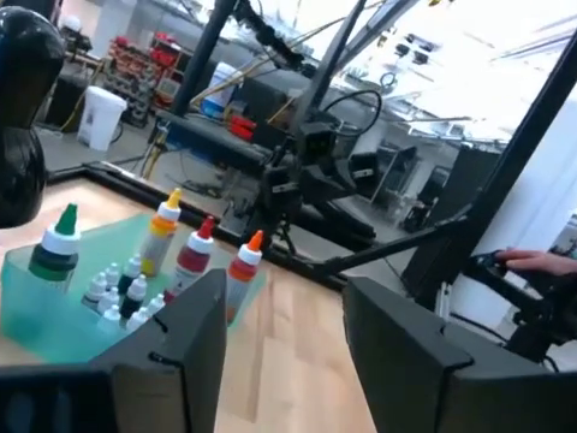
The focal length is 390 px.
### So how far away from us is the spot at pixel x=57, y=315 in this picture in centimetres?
about 30.4 cm

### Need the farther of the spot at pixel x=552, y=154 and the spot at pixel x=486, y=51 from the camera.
the spot at pixel x=486, y=51

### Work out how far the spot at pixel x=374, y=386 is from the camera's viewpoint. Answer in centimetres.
about 8.9 cm

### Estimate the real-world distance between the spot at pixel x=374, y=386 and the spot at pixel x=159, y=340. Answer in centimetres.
about 5.1 cm

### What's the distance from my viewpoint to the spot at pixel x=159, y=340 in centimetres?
about 6.4 cm

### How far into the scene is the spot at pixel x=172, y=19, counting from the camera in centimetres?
about 349.9 cm

